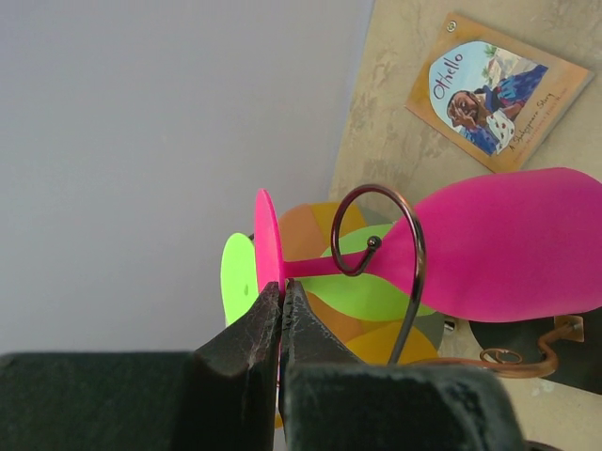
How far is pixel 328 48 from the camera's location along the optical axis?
0.598 meters

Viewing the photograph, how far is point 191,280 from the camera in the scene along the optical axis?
0.638m

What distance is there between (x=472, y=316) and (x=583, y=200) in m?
0.074

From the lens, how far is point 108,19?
1.441ft

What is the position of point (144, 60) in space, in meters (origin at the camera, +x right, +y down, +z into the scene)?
(-0.212, -0.221, 0.475)

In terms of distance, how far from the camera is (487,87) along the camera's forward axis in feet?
1.415

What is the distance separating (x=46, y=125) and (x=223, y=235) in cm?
29.4

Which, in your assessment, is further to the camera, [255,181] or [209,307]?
[209,307]

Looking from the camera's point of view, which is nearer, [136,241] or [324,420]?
[324,420]

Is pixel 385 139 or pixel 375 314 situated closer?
pixel 375 314

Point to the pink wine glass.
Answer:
(508, 244)

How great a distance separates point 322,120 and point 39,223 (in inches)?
17.95

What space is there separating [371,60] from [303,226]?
1.119 ft

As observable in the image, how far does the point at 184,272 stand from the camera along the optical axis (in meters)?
0.626

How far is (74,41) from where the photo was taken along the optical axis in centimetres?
43.2

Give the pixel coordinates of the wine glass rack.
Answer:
[419,258]

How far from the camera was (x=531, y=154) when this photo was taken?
0.400m

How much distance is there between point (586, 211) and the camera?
0.540 feet

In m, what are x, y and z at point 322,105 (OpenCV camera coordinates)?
(0.028, -0.213, 0.634)
